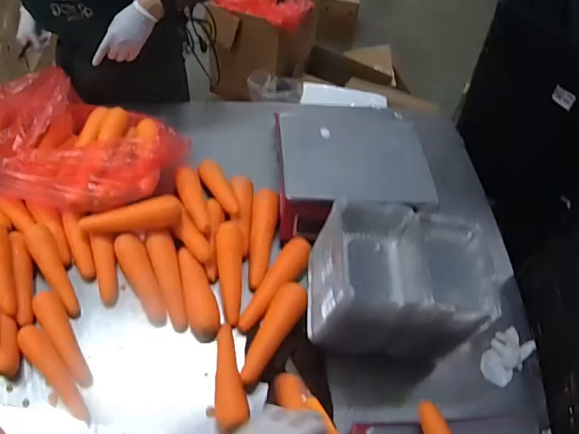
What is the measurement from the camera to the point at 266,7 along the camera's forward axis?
205.4cm

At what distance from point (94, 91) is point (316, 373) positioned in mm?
774

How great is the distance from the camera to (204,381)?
73.0 centimetres

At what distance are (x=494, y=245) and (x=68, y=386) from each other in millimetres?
884

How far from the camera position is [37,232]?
78.2cm

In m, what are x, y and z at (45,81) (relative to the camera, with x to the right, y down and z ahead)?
(-0.480, -0.279, 0.871)

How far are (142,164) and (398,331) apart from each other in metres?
0.514

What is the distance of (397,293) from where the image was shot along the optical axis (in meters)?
0.699

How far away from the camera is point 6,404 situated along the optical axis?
0.642 m

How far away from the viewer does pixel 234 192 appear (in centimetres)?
91.0

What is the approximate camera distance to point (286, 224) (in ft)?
2.899

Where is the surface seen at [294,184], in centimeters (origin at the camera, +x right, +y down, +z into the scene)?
(0.9, -5.6, 86.3)

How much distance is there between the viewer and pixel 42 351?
68.7 centimetres

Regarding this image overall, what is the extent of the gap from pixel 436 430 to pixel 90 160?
2.438 feet

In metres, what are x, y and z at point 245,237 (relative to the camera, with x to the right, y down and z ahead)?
(-0.077, 0.036, 0.859)

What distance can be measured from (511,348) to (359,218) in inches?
16.27

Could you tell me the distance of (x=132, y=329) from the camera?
0.766 meters
